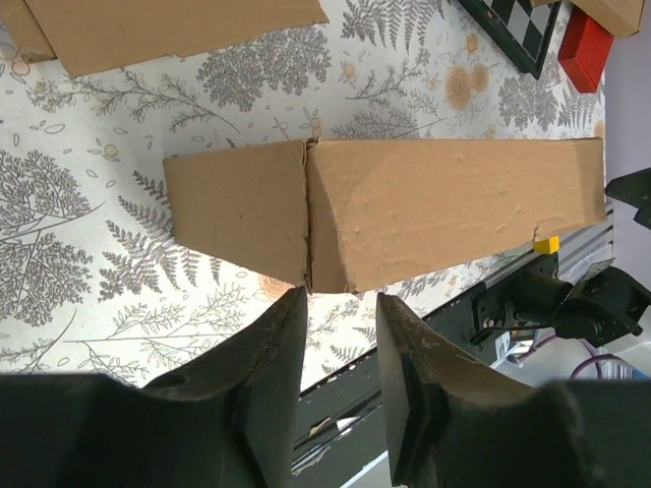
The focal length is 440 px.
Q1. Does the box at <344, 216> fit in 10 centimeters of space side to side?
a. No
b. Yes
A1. b. Yes

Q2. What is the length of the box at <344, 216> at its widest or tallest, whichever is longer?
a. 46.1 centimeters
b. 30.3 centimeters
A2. b. 30.3 centimeters

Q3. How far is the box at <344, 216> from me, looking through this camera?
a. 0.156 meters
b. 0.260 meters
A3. a. 0.156 meters

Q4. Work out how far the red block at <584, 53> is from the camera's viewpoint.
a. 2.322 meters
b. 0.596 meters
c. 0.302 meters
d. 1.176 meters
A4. b. 0.596 meters

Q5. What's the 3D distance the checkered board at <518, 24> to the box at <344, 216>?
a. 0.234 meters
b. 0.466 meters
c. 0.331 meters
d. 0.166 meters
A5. b. 0.466 meters

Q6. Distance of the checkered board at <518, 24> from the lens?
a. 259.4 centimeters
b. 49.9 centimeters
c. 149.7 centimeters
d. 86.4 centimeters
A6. b. 49.9 centimeters

